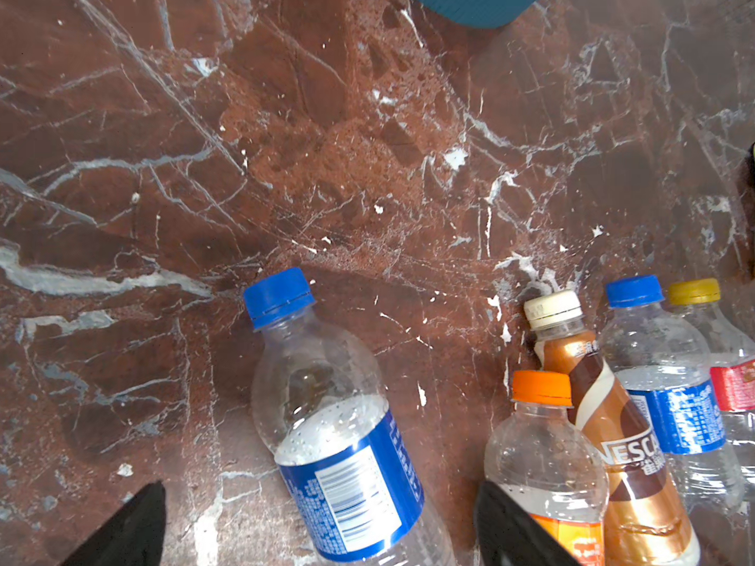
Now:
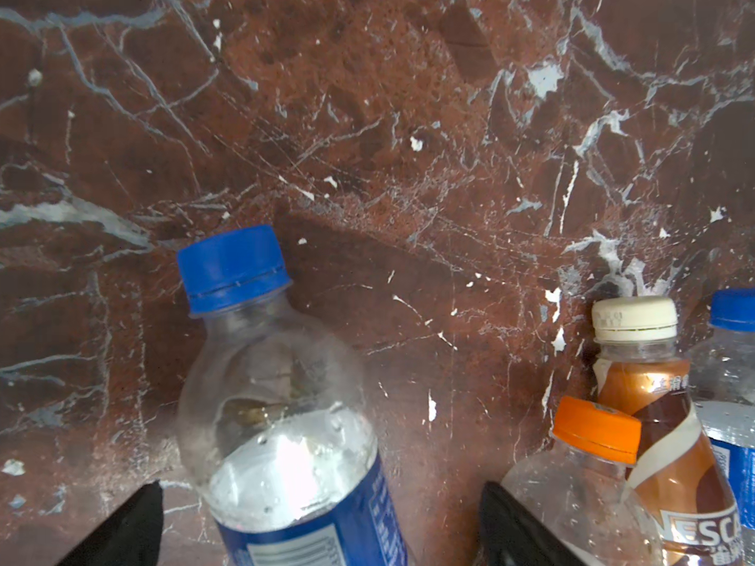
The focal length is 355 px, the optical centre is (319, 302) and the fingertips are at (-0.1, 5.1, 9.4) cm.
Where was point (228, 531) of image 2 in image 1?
[296, 467]
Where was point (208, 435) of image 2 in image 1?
[276, 412]
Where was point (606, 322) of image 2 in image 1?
[534, 314]
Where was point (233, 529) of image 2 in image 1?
[300, 464]
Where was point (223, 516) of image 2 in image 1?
[295, 457]
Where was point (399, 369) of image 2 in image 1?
[393, 367]
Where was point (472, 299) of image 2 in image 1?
[436, 310]
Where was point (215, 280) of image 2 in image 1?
[270, 303]
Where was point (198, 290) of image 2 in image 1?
[260, 311]
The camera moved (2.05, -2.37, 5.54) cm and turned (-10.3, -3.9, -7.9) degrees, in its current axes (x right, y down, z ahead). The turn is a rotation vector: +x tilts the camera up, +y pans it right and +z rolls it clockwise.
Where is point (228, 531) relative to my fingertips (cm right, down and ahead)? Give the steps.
Same point in image 1: (296, 467)
Lens distortion: small
Without the rotation = (296, 467) rotated by (10.3, 3.9, 7.9) degrees = (304, 392)
Parallax in y = 392 - 531 = -139 px
Pixels from centre = 392 - 302 = 90 px
Depth = (focal length × move down - pixels from centre × move ahead) / parallax = (355 × (-2.37) - 90 × 5.54) / (-139) = (-841.35 - 498.6) / (-139) = -1339.95 / (-139) = 9.6 cm
Right of the camera ≈ -2.5 cm
Down from the camera ≈ 5.8 cm
Offset = (right, down, depth) - fingertips = (-2.5, 5.8, 9.6) - (-0.1, 5.1, 9.4) = (-2.4, 0.7, 0.2) cm
Between the fingers? maybe
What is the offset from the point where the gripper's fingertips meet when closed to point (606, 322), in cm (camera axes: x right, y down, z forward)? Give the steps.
Same point in image 1: (534, 314)
Lens distortion: small
Without the rotation = (534, 314) rotated by (10.3, 3.9, 7.9) degrees = (570, 282)
Parallax in y = 282 - 322 = -40 px
Pixels from centre = 282 - 302 = -20 px
Depth = (focal length × move down - pixels from centre × move ahead) / parallax = (355 × (-2.37) - (-20) × 5.54) / (-40) = (-841.35 - (-110.8)) / (-40) = -730.55 / (-40) = 18.3 cm
Right of the camera = (x - centre x) × depth / focal length = (606 - 319) × 18.3 / 355 = 14.8 cm
Down from the camera = (y - centre y) × depth / focal length = (322 - 302) × 18.3 / 355 = 1.0 cm
Offset = (right, down, depth) - fingertips = (14.8, 1.0, 18.3) - (-0.1, 5.1, 9.4) = (14.9, -4.1, 8.9) cm
Between the fingers? no
